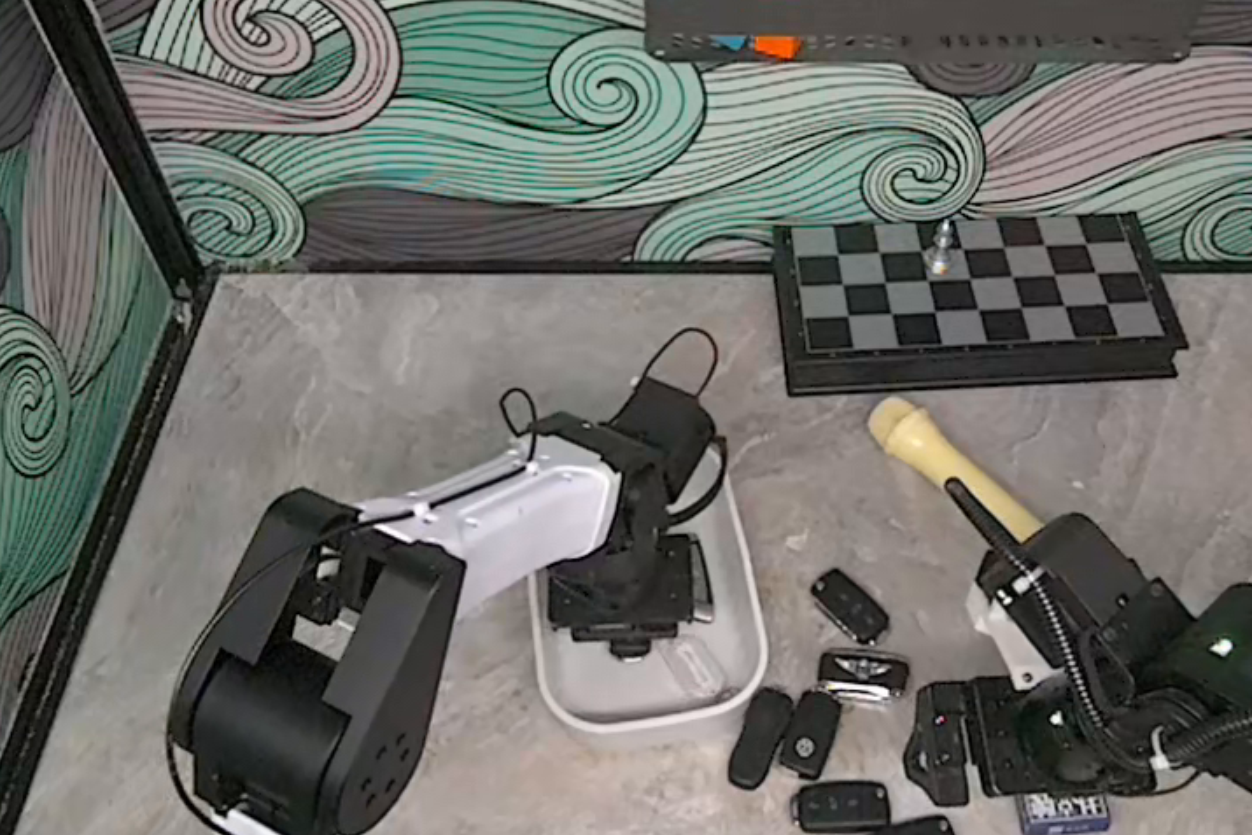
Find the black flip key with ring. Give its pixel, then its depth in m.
(834, 589), 0.999 m
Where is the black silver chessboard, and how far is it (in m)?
(942, 303), 1.157 m
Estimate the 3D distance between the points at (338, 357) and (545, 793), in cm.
46.8
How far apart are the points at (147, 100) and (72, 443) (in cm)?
31.1
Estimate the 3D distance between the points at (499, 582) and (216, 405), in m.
0.614
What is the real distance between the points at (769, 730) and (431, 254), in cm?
61.6
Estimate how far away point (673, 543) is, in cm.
91.4
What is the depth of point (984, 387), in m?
1.138
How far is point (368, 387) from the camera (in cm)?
114.6
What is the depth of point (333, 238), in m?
1.264
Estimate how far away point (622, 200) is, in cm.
120.7
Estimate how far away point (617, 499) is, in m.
0.721
